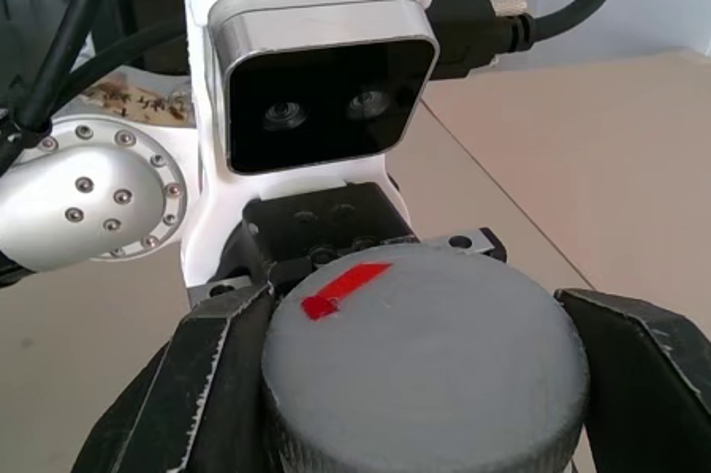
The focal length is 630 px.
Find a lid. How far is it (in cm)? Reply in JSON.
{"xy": [423, 375], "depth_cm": 8.2}
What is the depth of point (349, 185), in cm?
16.0
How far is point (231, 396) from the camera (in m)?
0.074
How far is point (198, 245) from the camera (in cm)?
16.8
